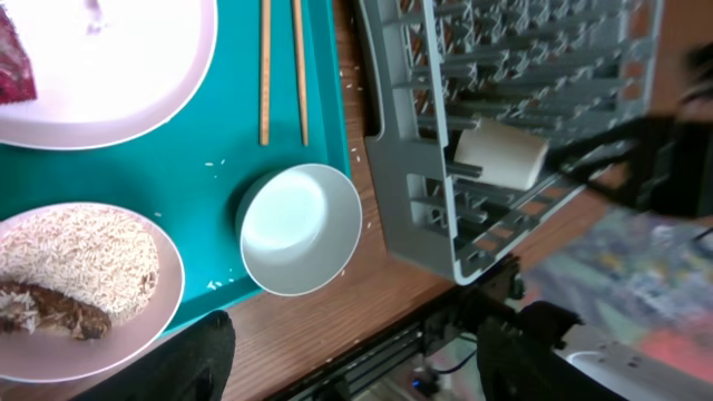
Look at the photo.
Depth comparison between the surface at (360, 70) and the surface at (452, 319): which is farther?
surface at (452, 319)
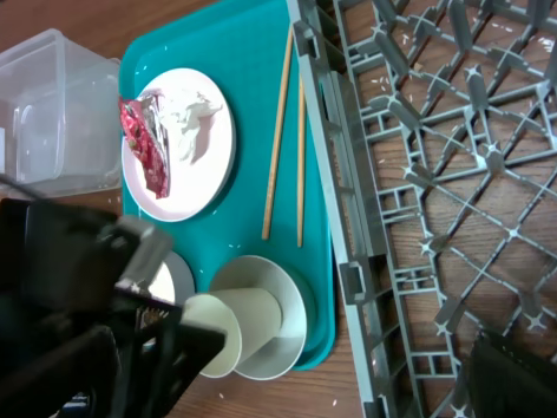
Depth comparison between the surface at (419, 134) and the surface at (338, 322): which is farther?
surface at (338, 322)
